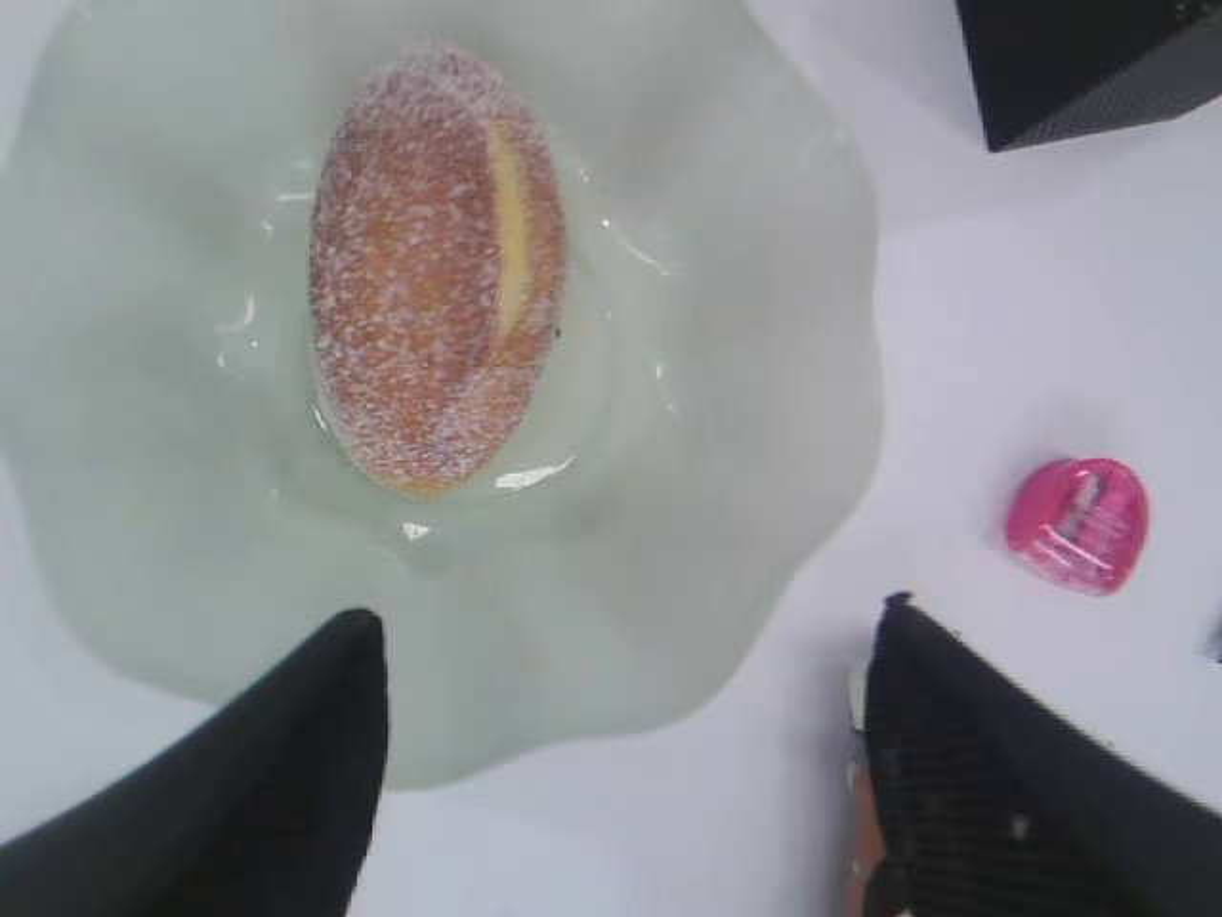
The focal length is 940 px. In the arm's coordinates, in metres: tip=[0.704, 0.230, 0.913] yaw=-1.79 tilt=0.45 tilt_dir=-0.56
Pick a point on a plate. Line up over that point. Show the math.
Plate: at (583, 593)
Where the gripper would land: (536, 568)
Gap right in the image ≈ 0.014 m
Gap up in the image ≈ -0.007 m
Image right, in the arm's axes = (cos(yaw), sin(yaw)) = (cos(-1.79), sin(-1.79)) = (-0.217, -0.976)
Image up, in the arm's axes = (-sin(yaw), cos(yaw)) = (0.976, -0.217)
Move = gap right * image right + gap up * image up = 0.014 * (-0.217, -0.976) + (-0.007) * (0.976, -0.217) = (-0.010, -0.012) m
New position = tip + move = (0.704, 0.230) + (-0.010, -0.012) = (0.694, 0.218) m
Length of the move = sqrt((-0.010)^2 + (-0.012)^2) = 0.016 m
Lined up already (within 0.02 m)? 0.016 < 0.02, so yes
